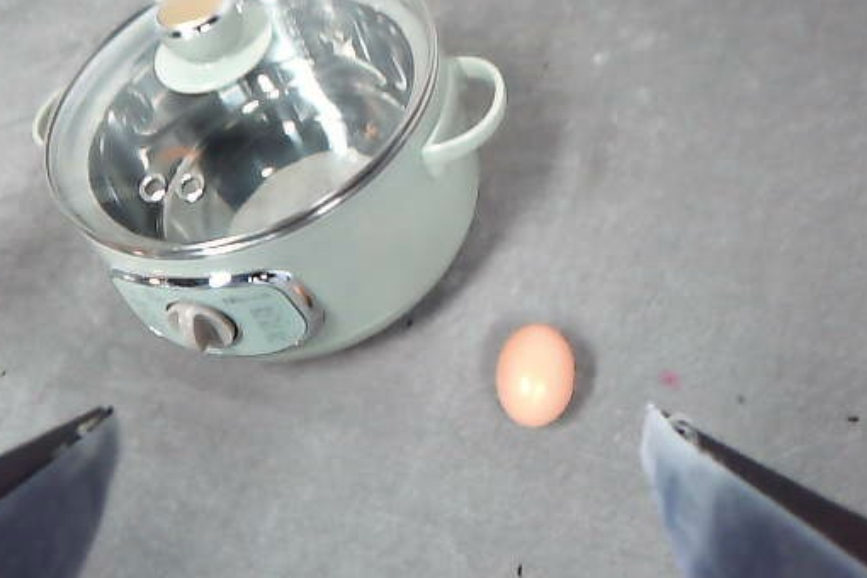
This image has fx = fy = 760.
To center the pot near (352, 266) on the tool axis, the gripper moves 24 mm left and 69 mm down.
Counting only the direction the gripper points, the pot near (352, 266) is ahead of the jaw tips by 271 mm.
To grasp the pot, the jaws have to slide left.
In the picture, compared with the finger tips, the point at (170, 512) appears lower.
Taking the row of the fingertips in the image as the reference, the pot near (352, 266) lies above it.
